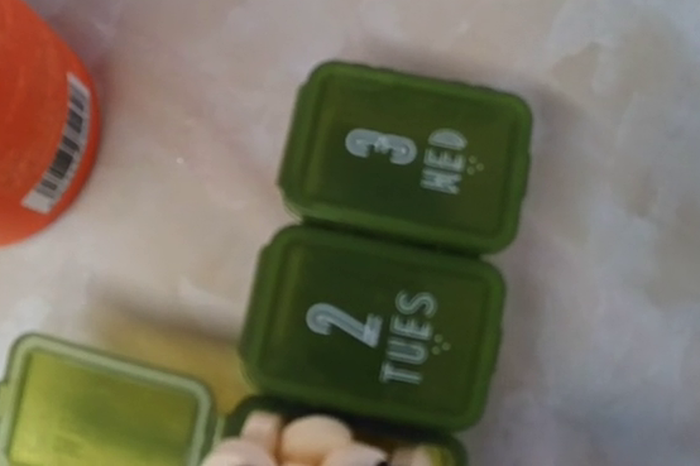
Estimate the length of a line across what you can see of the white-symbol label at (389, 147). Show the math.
True span ≈ 1.2 cm
Endpoints: (345, 139), (416, 153)
Span in the image = √((416 − 345)² + (153 − 139)²) = 72 px
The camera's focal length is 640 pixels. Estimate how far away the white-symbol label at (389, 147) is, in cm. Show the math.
Distance from the camera = focal length × true span ÷ span in the image = 640 × 1.2 ÷ 72 = 10.7 cm
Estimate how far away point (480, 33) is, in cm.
13.9
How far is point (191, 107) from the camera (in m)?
0.140
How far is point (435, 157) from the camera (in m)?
0.107
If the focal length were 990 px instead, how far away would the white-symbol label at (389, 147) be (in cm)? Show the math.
Distance from the camera = focal length × true span ÷ span in the image = 990 × 1.2 ÷ 72 = 16.5 cm
